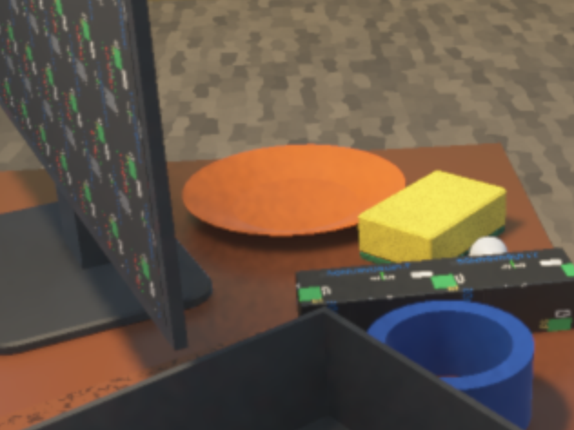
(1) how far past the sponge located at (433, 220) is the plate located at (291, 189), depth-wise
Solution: The plate located at (291, 189) is farther by 15.0 cm.
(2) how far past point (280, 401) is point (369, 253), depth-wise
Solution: Point (369, 253) is farther by 20.9 cm.
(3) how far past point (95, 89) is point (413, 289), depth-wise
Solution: Point (413, 289) is farther by 10.3 cm.
